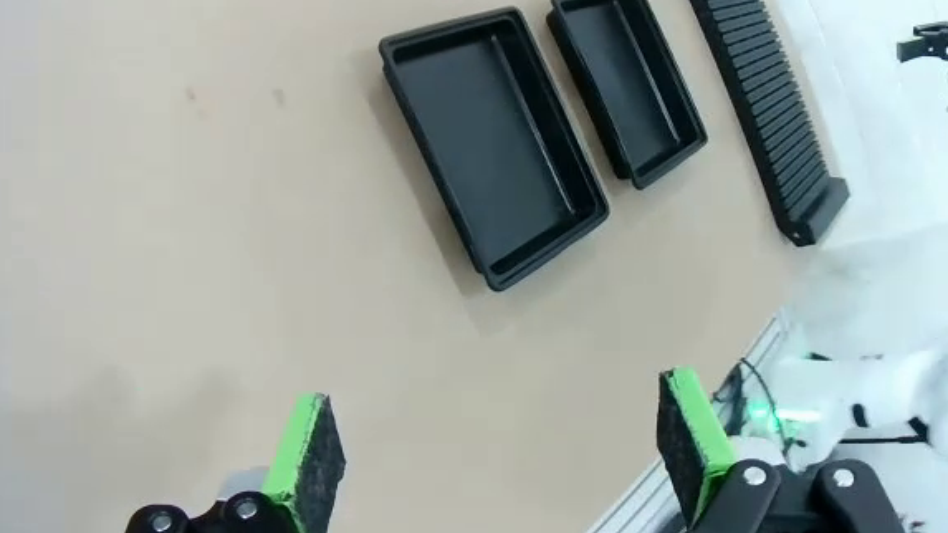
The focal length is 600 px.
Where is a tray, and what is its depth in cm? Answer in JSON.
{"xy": [469, 80], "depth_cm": 45.4}
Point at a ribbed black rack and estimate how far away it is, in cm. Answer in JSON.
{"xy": [806, 197], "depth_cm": 73.4}
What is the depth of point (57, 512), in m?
0.226
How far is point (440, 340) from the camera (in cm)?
40.1
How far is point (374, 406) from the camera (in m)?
0.362
